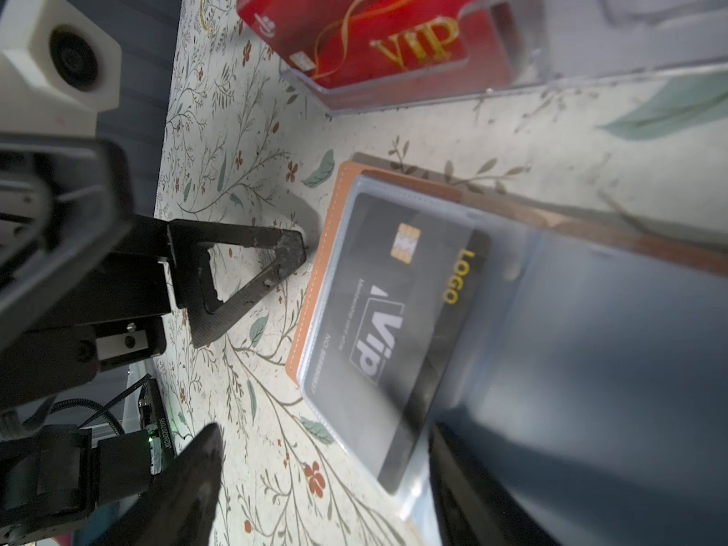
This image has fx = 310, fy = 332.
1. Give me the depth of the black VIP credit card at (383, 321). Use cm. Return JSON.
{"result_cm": 10.8}
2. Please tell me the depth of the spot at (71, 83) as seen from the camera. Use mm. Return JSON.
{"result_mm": 109}
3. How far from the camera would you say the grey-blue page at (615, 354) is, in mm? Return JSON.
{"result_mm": 70}
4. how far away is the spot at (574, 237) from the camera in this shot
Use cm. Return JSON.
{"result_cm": 7.6}
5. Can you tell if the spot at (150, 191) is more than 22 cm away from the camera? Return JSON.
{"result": true}
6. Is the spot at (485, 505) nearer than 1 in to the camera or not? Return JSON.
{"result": false}
